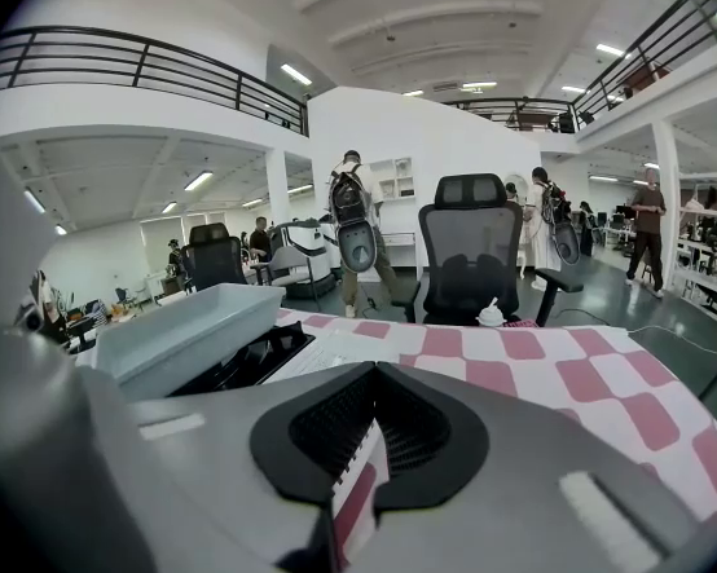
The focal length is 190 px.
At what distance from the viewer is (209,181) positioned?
3827 mm

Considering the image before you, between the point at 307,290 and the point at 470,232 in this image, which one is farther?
the point at 307,290

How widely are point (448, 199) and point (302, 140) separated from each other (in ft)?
12.173

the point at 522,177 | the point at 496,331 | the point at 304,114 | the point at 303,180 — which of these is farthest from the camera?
the point at 303,180

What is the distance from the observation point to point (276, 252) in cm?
240.4

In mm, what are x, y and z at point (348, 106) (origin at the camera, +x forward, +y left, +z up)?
(2764, 256, 3278)

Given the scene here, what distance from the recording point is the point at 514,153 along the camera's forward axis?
6.594 ft

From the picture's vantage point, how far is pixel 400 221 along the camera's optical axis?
2.971 meters

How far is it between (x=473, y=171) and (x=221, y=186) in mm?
5902

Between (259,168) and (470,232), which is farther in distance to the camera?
(259,168)

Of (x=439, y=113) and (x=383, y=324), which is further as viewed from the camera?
(x=439, y=113)

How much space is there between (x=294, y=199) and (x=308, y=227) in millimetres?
3587

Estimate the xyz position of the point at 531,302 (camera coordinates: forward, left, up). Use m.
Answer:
(1.701, -1.909, -0.207)

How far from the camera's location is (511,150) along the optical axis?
6.603ft

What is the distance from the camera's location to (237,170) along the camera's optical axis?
3.683 meters

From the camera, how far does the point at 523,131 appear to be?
8.866 ft

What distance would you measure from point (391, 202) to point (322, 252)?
1364mm

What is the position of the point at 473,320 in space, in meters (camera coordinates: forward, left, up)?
(0.845, -0.549, -0.170)

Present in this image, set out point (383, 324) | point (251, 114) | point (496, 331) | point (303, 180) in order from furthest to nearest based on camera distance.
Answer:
point (303, 180) → point (251, 114) → point (383, 324) → point (496, 331)

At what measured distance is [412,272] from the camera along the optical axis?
317.2 cm

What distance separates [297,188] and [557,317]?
246.02 inches

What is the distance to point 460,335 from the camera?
0.330 meters

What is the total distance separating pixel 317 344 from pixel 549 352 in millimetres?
352
